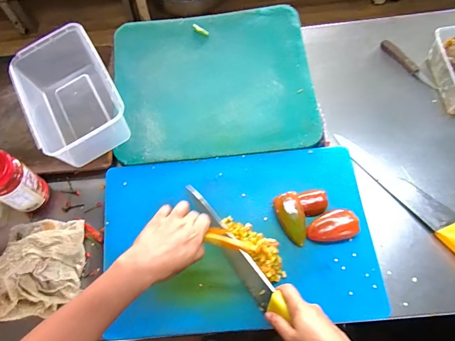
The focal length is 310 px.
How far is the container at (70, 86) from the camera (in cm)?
58.9
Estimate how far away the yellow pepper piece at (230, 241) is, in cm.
44.3
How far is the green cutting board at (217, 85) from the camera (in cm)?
62.1
